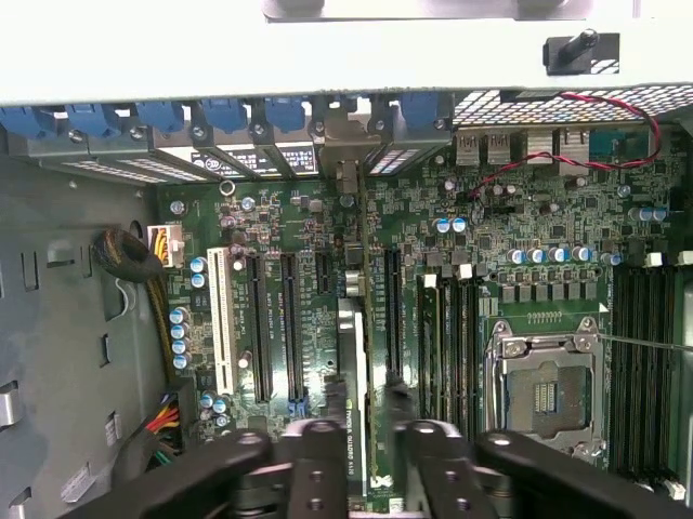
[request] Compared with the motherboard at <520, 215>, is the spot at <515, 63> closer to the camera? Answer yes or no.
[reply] yes
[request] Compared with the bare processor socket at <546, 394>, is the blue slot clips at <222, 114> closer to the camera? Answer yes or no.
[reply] yes
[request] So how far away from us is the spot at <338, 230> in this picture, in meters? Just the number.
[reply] 0.256
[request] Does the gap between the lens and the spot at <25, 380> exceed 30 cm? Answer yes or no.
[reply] no
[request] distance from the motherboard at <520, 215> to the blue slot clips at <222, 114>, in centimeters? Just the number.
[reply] 19.3
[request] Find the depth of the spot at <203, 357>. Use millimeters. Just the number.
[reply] 259
